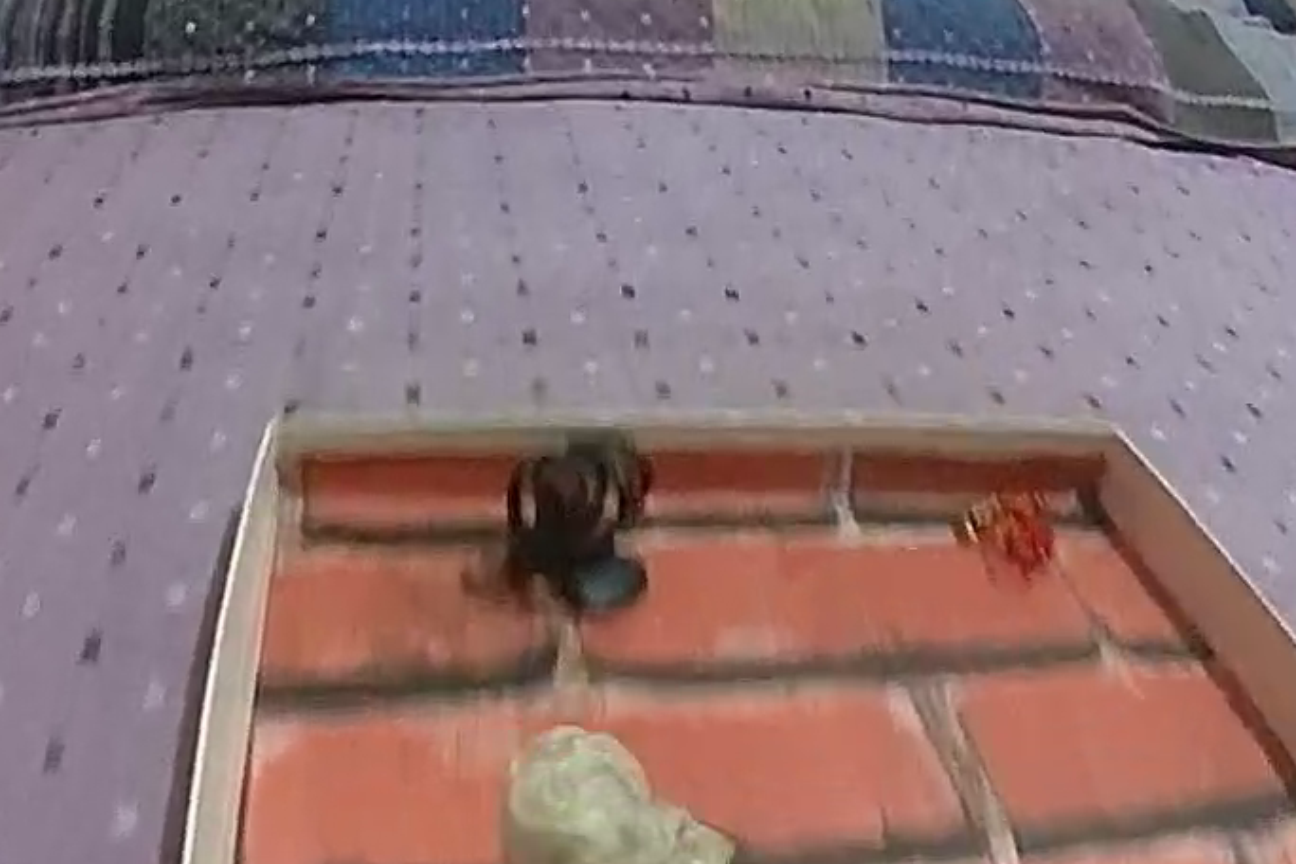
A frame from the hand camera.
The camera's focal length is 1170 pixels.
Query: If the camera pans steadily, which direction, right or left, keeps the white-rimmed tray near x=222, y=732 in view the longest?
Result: Left
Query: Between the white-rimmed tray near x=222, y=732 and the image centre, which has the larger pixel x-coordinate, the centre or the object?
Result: The centre
